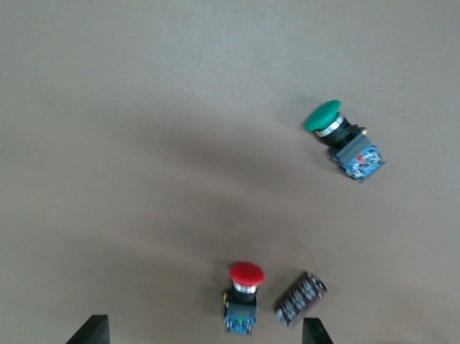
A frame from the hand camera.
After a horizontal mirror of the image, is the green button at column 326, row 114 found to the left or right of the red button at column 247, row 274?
left
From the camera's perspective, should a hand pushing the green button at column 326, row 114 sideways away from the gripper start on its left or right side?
left
